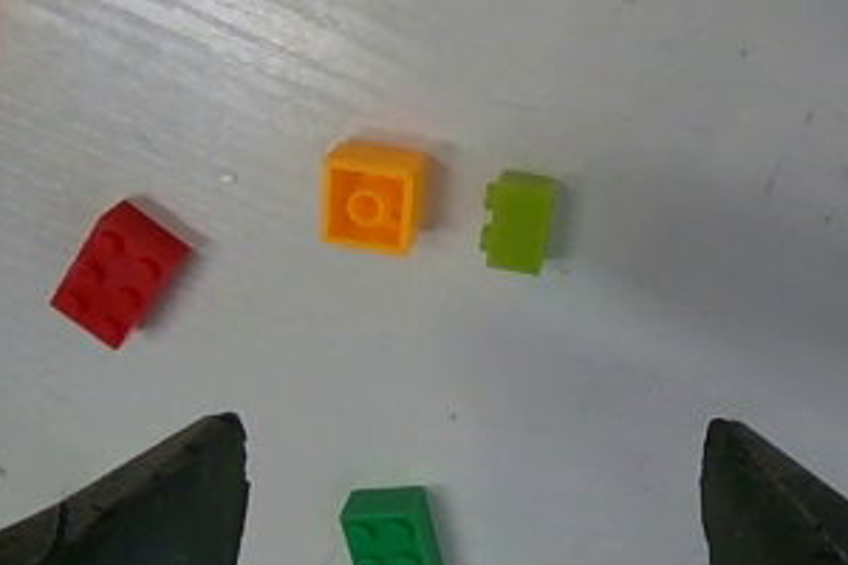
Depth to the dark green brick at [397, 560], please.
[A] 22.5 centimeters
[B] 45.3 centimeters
A
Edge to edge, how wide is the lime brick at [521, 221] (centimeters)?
1.2 centimeters
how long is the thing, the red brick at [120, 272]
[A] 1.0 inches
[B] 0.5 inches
A
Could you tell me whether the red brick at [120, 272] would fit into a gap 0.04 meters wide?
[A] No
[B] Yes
B
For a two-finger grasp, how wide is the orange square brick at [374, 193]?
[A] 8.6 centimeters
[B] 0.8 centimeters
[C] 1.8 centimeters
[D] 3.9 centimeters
C
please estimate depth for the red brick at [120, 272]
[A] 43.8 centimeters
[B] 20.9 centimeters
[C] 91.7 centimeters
B
